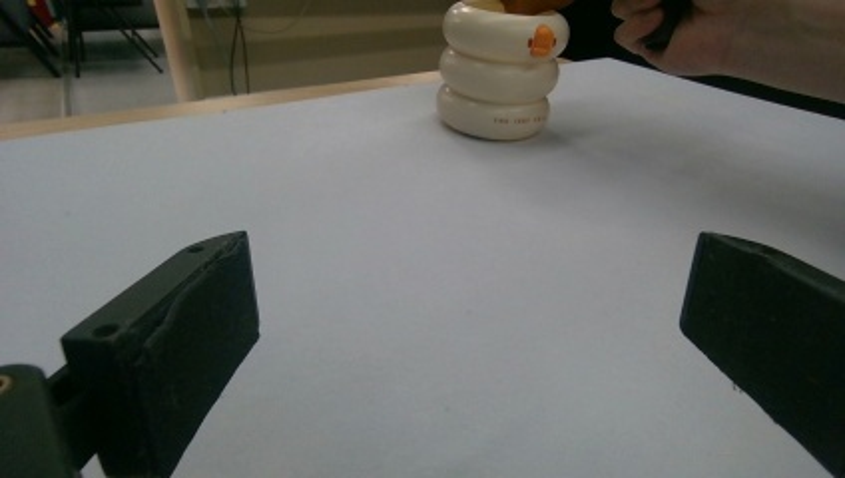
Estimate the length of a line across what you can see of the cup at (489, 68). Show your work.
Real size ≈ 10.1 cm
Edges: (439, 61), (557, 79)
Apparent size = √((557 - 439)² + (79 - 61)²) = 119 px
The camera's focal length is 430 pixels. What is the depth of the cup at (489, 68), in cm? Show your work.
Depth = focal length · real size / apparent size = 430 · 10.1 / 119 = 36.5 cm
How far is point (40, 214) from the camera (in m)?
0.246
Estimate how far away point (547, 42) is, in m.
0.326
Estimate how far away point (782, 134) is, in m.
0.450
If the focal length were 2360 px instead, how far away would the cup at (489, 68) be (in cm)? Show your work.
Depth = focal length · real size / apparent size = 2360 · 10.1 / 119 = 200.3 cm
